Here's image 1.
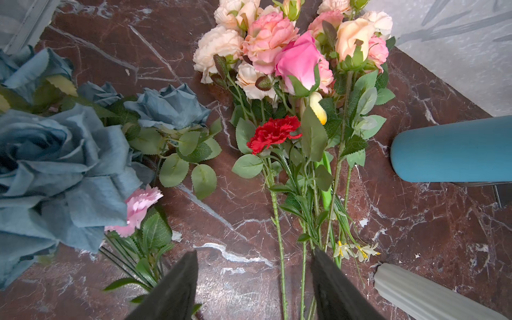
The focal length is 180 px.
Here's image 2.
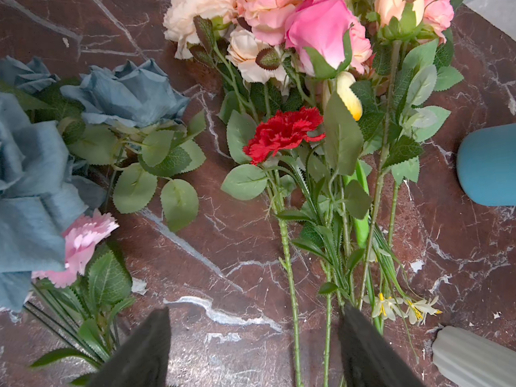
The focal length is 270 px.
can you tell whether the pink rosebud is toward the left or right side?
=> left
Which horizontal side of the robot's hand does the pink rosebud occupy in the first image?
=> left
